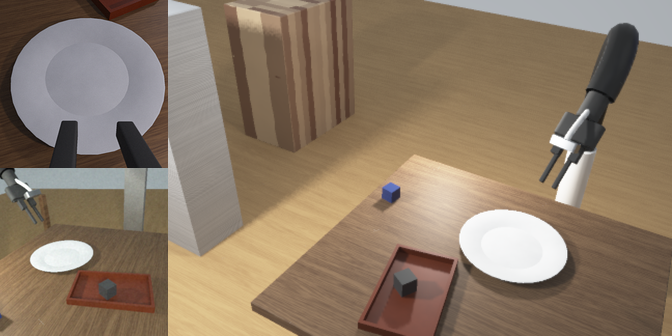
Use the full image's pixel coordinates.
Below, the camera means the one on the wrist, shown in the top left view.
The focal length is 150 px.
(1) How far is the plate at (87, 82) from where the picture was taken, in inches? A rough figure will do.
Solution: Approx. 10 in
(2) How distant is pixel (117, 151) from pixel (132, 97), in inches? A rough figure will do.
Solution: Approx. 4 in
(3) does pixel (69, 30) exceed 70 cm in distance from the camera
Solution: No
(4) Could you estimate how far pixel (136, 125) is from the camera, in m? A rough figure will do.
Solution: Approx. 0.22 m
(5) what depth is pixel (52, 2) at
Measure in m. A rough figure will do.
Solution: Approx. 0.36 m
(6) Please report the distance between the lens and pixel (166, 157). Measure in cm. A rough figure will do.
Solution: Approx. 22 cm
